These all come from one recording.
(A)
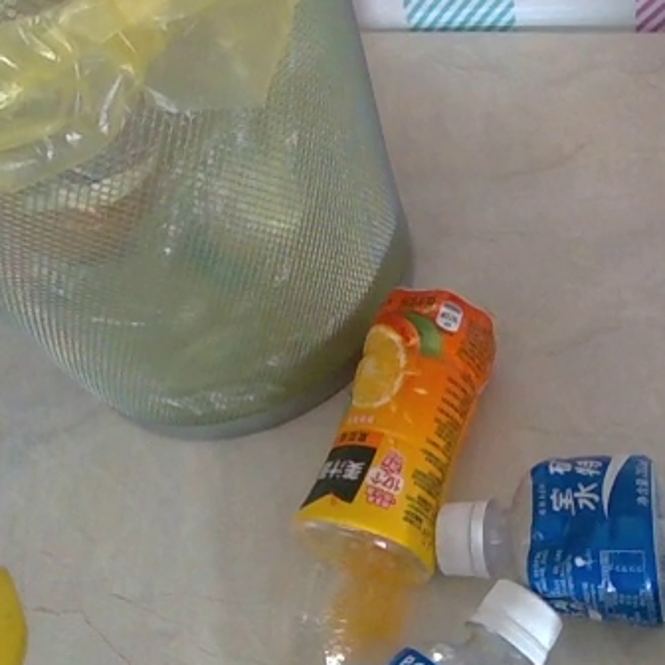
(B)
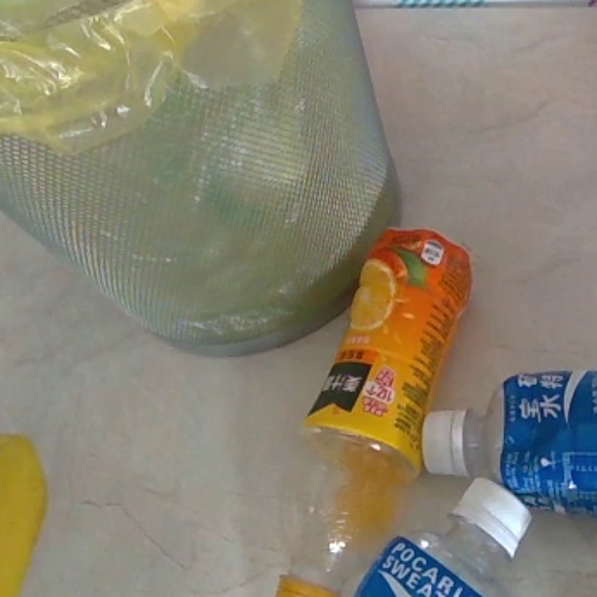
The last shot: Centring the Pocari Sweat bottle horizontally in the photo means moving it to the left.
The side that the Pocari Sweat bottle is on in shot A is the right.
